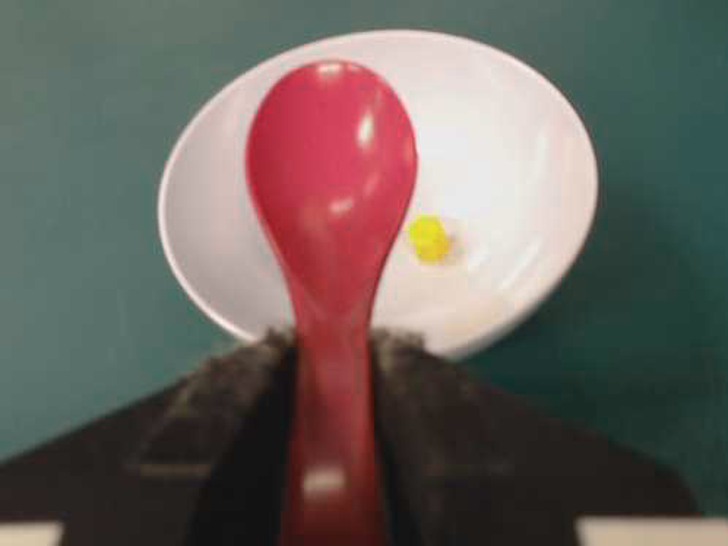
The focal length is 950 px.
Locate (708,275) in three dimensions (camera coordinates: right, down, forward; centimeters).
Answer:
(13.6, 0.1, 38.0)

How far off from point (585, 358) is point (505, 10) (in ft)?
0.697

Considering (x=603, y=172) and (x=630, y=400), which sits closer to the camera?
(x=630, y=400)

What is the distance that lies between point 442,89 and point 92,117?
0.187m

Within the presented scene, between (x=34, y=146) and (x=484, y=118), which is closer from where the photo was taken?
(x=484, y=118)

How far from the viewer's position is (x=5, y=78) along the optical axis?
499mm

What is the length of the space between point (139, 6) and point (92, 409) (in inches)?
10.04

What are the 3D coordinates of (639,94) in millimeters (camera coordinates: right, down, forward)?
(127, -83, 446)

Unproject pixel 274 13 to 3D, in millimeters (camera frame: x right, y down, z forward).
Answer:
(-48, -138, 510)

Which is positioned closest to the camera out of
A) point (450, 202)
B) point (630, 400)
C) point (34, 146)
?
point (630, 400)

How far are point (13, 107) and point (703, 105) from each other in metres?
0.335

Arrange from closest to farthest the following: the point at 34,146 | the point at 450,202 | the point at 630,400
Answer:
1. the point at 630,400
2. the point at 450,202
3. the point at 34,146

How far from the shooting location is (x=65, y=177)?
1.472 feet

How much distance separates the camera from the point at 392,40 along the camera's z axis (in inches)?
15.07

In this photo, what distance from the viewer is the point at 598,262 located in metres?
0.388

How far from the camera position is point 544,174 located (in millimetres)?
354

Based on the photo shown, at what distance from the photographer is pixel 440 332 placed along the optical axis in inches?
14.03

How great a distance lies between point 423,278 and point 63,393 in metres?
0.150

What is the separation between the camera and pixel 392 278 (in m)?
0.380

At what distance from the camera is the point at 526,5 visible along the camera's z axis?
494mm

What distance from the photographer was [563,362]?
0.361 metres

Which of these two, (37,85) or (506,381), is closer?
(506,381)

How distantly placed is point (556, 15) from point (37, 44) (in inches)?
10.78
